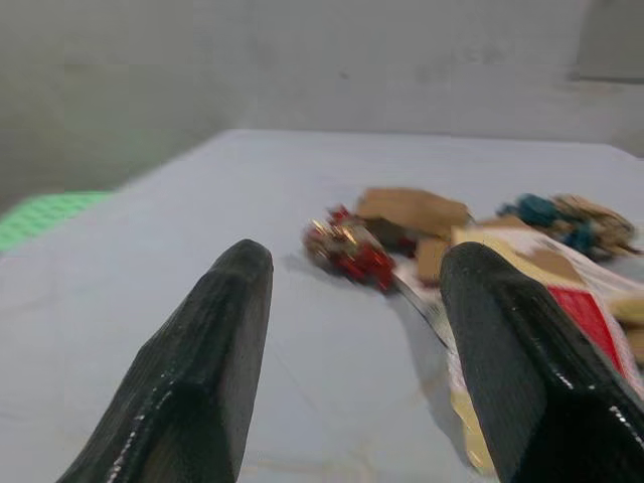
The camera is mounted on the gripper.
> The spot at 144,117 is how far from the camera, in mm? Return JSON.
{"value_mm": 947}
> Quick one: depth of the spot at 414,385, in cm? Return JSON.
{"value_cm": 22.7}
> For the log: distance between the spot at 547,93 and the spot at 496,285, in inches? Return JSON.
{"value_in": 37.9}
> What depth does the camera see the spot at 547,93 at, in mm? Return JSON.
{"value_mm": 868}
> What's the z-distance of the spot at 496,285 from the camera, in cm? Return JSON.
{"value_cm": 7.7}
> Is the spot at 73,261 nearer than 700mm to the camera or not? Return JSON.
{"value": true}
